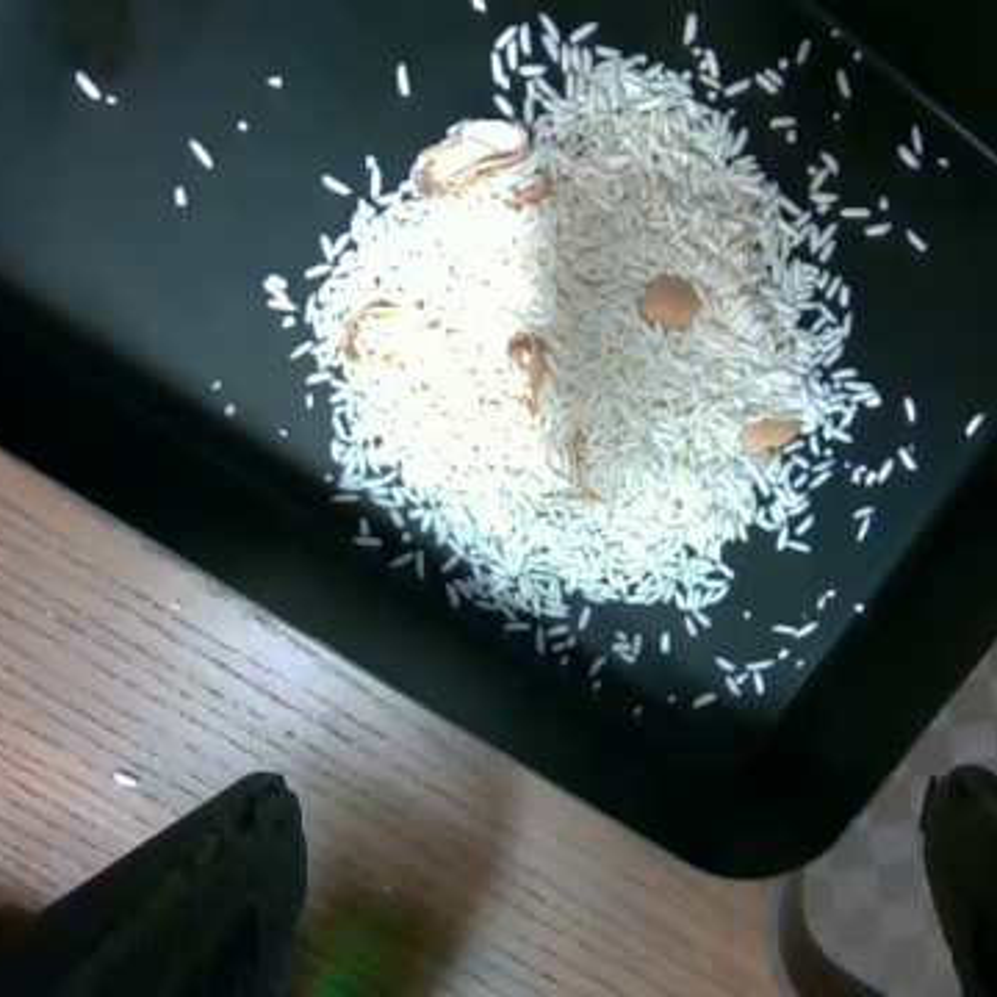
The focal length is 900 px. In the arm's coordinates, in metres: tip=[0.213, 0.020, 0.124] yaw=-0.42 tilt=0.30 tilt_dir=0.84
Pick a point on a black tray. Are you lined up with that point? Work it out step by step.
Black tray: pixel (87, 267)
Spot straight below the gripper: (555, 544)
Offset right in the picture: about -0.108 m
Offset up in the picture: about 0.066 m
Picture right, in the arm's axes = (cos(yaw), sin(yaw)) = (cos(-0.42), sin(-0.42)) = (0.913, -0.408)
Picture up, in the arm's axes = (-sin(yaw), cos(yaw)) = (0.408, 0.913)
Move = offset right * picture right + offset up * picture up = -0.108 * (0.913, -0.408) + 0.066 * (0.408, 0.913) = (-0.072, 0.104) m
Target = tip + move = (0.213, 0.020) + (-0.072, 0.104) = (0.141, 0.124) m
Length of the move = sqrt((-0.072)^2 + 0.104^2) = 0.126 m
Lined up (within 0.02 m)? 0.126 >= 0.02, so no
